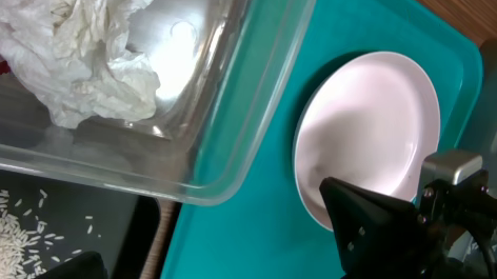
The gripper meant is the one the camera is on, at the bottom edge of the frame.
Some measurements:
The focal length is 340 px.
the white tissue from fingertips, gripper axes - Left by 11 cm, up by 6 cm and forward by 12 cm.
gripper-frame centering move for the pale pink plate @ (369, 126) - Right by 10 cm and down by 6 cm.
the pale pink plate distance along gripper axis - 26 cm.
